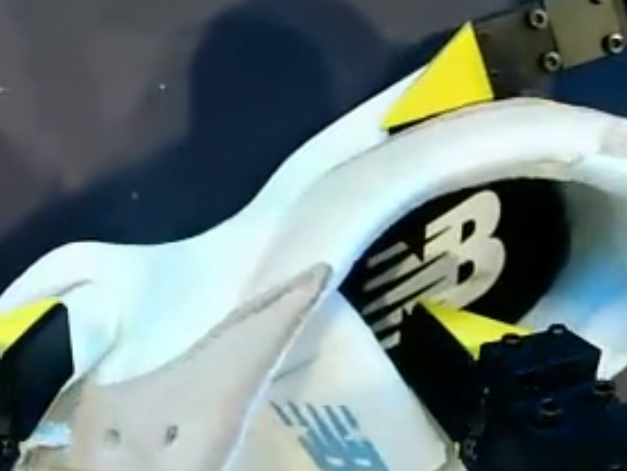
What distance is the tongue at <202, 390> from the camera at?
(a) 0.078 meters (b) 0.130 meters
-> a
From where the camera sits, does point <528, 347> lie nearer than point <59, 48>?
(a) No (b) Yes
-> b
depth of the dark insole at <460, 254>
(a) 0.142 meters (b) 0.090 meters (c) 0.057 meters
-> a
Given point <562, 200> and point <537, 367>, return the one closer to the camera.
(a) point <562, 200> (b) point <537, 367>
-> b
Is point <21, 182> more in the foreground than point <598, 141>?
(a) Yes (b) No
-> b
does the camera sit more than 0.1 meters from point <168, 168>
(a) No (b) Yes
-> b
Estimate the real-world distance between point <598, 141> and the tongue at <202, 390>.
(a) 0.191 meters (b) 0.089 meters (c) 0.414 meters
-> b
